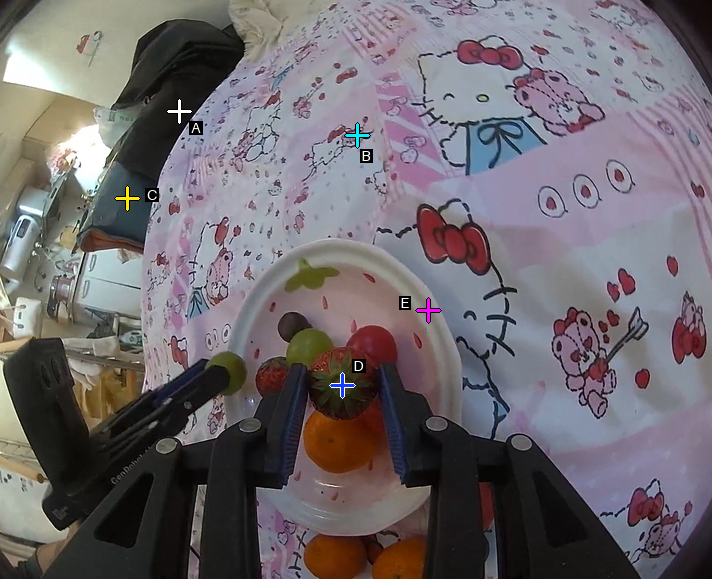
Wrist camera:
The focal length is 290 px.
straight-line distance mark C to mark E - 23.2 inches
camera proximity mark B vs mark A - mark B
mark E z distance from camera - 5.4 inches
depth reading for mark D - 4.4 inches
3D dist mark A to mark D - 34.9 inches
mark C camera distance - 16.1 inches
